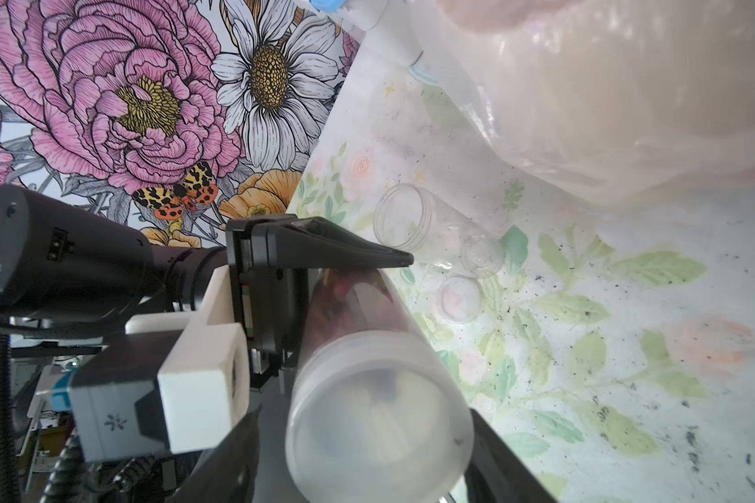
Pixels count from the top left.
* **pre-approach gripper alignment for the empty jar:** 1.4 inches right; 0.6 inches up.
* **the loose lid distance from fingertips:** 11.8 inches.
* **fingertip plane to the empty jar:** 6.1 inches.
